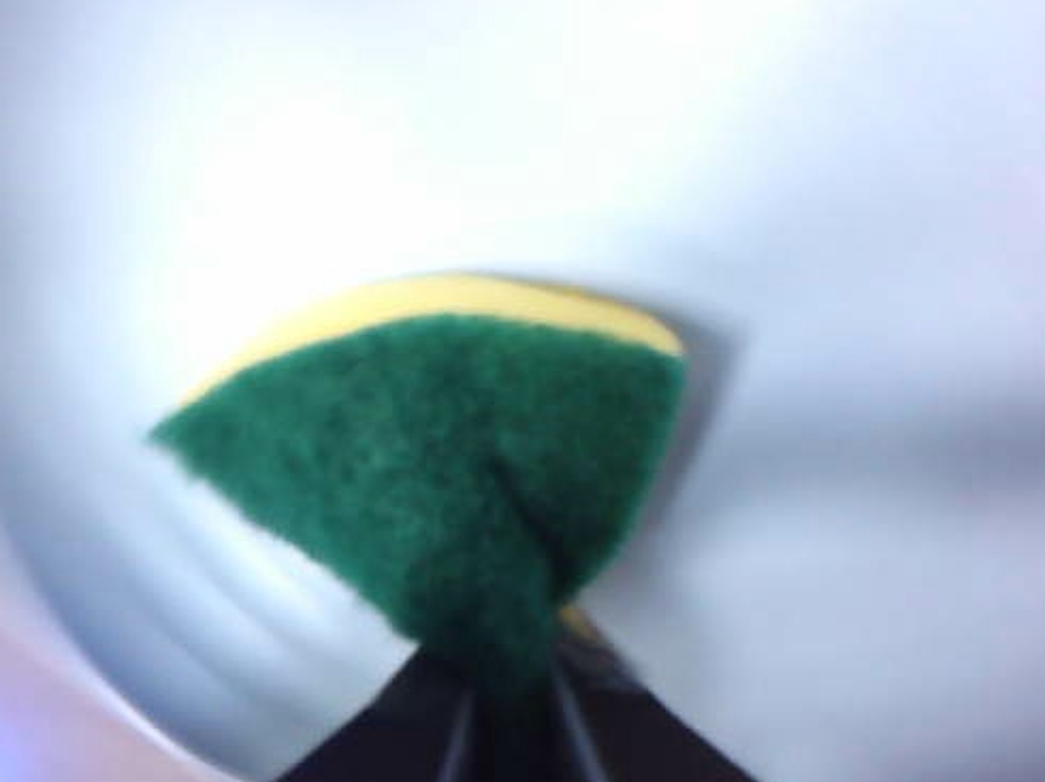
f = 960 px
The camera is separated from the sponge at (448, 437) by 134 mm.
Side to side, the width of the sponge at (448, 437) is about 61 mm.
